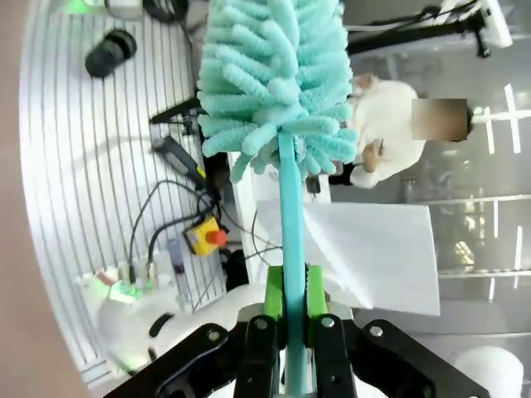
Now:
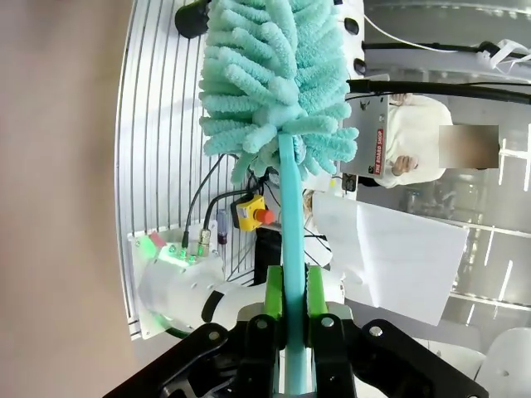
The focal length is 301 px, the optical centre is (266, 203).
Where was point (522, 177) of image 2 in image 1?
[510, 139]
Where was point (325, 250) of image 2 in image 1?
hidden
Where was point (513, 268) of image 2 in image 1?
[523, 233]
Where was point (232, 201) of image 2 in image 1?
[183, 227]
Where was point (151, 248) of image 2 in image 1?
[102, 288]
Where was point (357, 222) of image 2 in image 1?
[307, 225]
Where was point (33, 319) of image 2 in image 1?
out of view
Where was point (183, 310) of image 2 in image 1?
[133, 346]
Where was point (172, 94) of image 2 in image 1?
[94, 136]
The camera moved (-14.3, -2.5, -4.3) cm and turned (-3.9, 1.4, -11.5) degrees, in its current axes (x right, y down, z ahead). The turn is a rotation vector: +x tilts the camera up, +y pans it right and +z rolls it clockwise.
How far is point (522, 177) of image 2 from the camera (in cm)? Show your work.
In image 1: (510, 139)
Lens distortion: too large to triangulate
Depth by eye ≈ 174.0 cm
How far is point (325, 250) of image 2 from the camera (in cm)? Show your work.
In image 1: hidden, so can't triangulate
Depth by eye ≈ 86.5 cm
